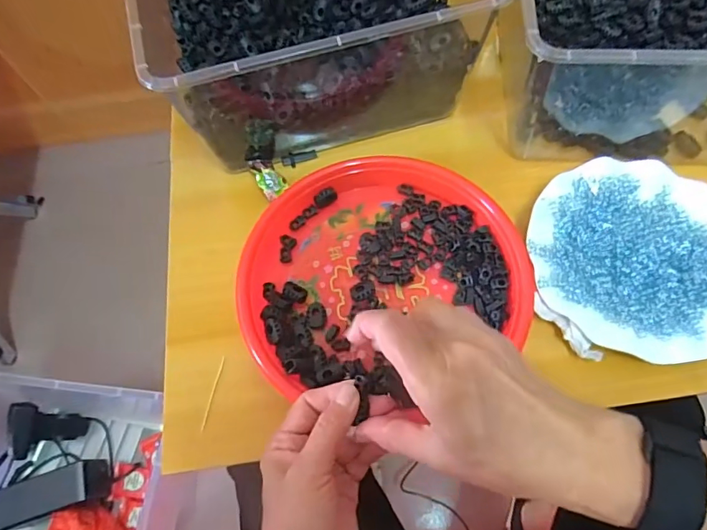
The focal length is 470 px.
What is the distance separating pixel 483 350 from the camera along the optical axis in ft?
0.82

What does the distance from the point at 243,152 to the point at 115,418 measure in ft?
1.50

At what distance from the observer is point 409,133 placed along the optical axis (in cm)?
54.5

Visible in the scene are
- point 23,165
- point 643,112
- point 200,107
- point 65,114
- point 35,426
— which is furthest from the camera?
point 23,165

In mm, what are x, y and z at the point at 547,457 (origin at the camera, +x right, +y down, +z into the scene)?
(95, 95, 233)

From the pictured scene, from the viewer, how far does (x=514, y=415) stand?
0.24 m

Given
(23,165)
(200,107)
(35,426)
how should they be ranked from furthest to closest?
(23,165) → (35,426) → (200,107)

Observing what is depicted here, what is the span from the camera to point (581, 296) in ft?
1.27

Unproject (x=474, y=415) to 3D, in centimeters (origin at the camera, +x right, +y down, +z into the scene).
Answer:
(6.0, 7.5, 23.6)

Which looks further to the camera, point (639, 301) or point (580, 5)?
point (580, 5)

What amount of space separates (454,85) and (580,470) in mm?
347

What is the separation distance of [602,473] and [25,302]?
114.4 cm

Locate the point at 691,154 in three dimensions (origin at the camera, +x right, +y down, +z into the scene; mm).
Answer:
(328, -107, 460)

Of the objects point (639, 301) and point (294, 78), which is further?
point (294, 78)

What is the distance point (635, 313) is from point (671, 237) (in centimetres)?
8.1

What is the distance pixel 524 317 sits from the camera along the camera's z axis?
381 mm

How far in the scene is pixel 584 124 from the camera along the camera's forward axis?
461mm

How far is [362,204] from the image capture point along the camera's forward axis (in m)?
0.46

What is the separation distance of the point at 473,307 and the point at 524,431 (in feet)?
0.57

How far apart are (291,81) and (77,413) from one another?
1.804 feet

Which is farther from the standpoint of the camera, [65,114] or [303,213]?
[65,114]

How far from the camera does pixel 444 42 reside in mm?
447

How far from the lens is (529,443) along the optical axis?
0.23m
